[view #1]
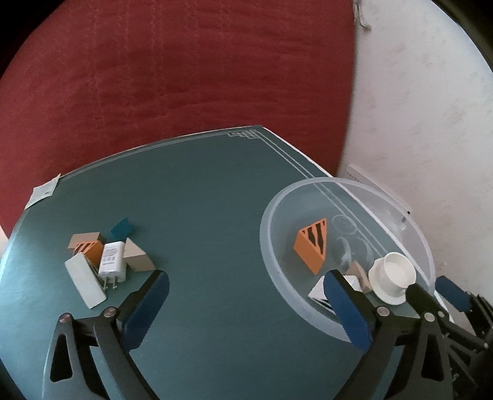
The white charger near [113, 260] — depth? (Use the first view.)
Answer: The distance between the camera and the white charger near [113, 260] comes out to 6.7 inches.
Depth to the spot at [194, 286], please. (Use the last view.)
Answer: The spot at [194, 286] appears at a camera distance of 7.3 inches.
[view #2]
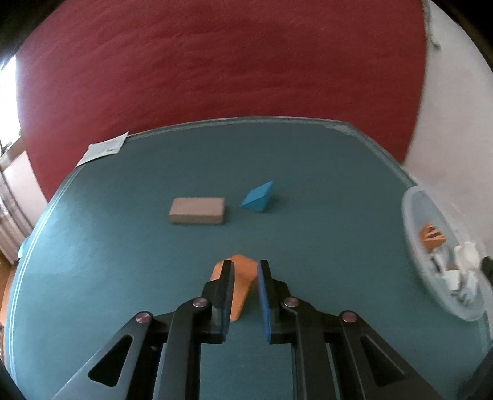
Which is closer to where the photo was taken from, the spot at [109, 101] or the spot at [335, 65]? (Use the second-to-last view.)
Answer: Between the spot at [109, 101] and the spot at [335, 65], the one more in the foreground is the spot at [109, 101].
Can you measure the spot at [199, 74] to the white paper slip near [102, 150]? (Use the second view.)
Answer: The vector from the spot at [199, 74] to the white paper slip near [102, 150] has a length of 12.3 inches.
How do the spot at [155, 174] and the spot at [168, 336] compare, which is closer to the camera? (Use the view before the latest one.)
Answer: Between the spot at [168, 336] and the spot at [155, 174], the nearer to the camera turns out to be the spot at [168, 336].
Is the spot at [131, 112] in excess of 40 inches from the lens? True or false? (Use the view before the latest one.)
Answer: false
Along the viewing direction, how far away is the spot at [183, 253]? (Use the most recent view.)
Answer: The camera sees the spot at [183, 253] at a depth of 7.2 inches.
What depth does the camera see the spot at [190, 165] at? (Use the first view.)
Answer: The estimated depth of the spot at [190, 165] from the camera is 14.1 inches.
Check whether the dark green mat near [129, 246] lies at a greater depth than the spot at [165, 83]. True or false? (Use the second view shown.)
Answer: false
